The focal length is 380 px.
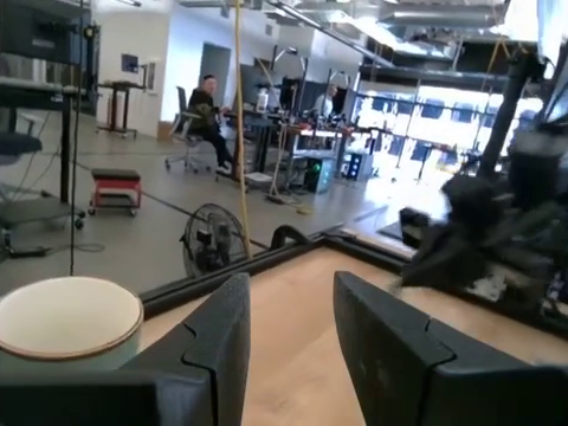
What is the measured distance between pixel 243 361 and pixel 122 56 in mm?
6785

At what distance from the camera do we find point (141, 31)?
19.051 feet

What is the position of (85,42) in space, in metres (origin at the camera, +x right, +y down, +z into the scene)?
(-1.384, -1.194, 2.561)

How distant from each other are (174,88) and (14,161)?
355.7cm

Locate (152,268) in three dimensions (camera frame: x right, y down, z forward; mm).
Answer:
(-950, 394, 2677)

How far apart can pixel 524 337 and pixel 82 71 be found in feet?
9.675

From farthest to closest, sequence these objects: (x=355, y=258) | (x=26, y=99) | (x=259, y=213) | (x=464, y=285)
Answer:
(x=259, y=213)
(x=26, y=99)
(x=355, y=258)
(x=464, y=285)

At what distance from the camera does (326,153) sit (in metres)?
5.814

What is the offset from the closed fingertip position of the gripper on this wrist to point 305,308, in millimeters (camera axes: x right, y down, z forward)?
(30, 122, 463)

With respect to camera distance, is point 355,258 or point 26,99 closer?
point 355,258

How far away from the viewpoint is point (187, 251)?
2231mm

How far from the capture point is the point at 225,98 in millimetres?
6255

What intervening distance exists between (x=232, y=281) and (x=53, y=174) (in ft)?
12.899

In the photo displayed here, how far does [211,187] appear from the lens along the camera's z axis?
523.5cm

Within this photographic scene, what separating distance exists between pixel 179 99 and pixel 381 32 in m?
3.239

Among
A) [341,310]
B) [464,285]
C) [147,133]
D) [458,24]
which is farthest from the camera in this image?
[147,133]

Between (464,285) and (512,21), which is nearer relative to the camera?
(464,285)

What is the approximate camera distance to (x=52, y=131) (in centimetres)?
334.9

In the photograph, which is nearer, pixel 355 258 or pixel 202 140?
pixel 355 258

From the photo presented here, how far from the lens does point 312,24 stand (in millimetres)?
5689

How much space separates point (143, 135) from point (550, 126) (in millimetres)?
6621

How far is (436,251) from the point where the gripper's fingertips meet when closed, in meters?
0.356

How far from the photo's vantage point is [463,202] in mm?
425

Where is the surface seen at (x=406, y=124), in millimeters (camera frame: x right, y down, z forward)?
(1717, -1249, 5576)

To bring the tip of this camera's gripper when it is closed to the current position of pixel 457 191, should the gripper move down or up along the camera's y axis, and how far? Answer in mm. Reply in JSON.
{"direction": "up", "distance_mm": 44}

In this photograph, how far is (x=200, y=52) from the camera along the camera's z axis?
610.7 cm

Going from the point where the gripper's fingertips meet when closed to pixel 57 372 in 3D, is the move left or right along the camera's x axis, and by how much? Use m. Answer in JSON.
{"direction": "left", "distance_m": 0.134}
